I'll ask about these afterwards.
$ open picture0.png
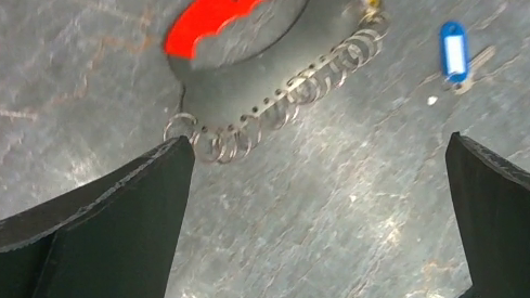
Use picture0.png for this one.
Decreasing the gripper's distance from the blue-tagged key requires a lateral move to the right.
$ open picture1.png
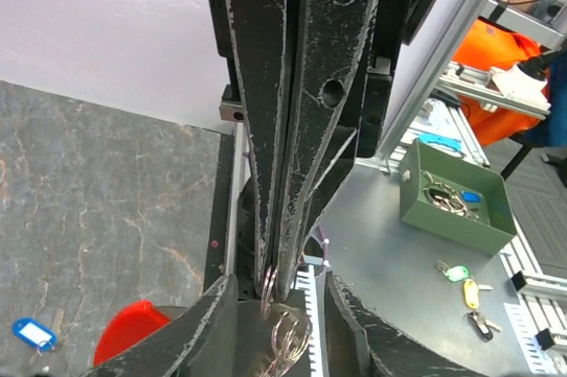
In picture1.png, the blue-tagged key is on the left.
